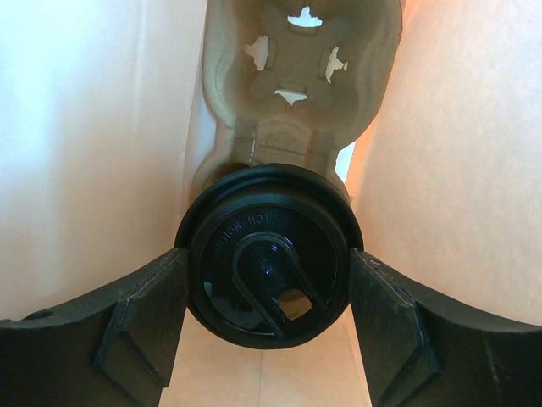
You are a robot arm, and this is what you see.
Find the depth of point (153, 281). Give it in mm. Approximately 104 mm.
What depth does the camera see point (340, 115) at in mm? Approximately 204 mm.
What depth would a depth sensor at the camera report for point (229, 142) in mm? Approximately 202 mm.
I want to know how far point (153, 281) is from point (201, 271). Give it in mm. Approximately 36 mm.
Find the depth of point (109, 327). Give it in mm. Approximately 75 mm.
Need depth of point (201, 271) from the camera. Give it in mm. Approximately 139 mm.
